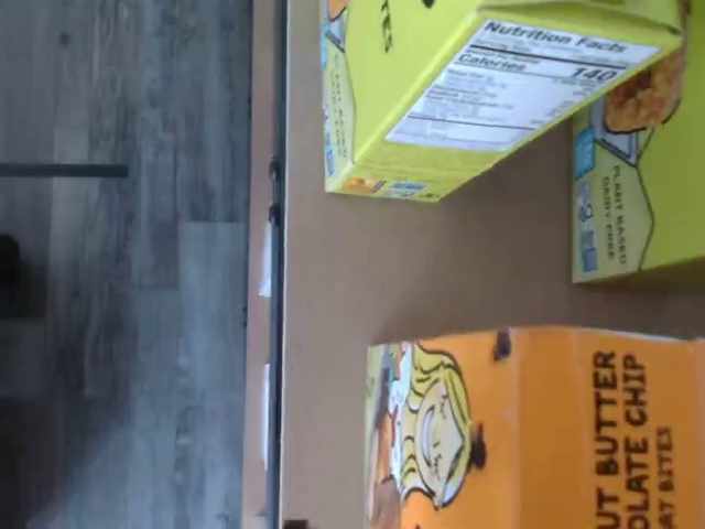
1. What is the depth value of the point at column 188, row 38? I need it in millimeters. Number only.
1003
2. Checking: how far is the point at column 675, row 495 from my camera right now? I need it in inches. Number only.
4.8
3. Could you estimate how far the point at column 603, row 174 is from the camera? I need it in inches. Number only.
10.7
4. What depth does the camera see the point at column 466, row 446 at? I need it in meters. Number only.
0.142
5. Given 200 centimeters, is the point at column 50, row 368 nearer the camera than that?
Yes
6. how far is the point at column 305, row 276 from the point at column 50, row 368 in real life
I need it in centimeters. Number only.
76.6
